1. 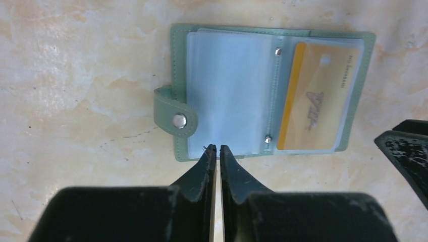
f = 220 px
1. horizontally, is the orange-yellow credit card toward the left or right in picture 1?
right
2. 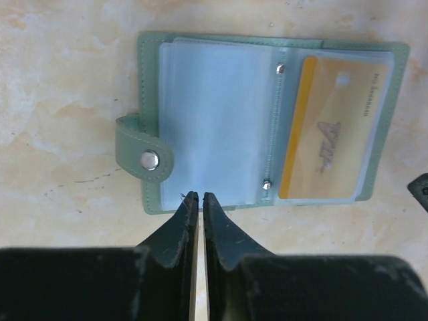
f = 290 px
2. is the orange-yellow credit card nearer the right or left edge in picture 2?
right
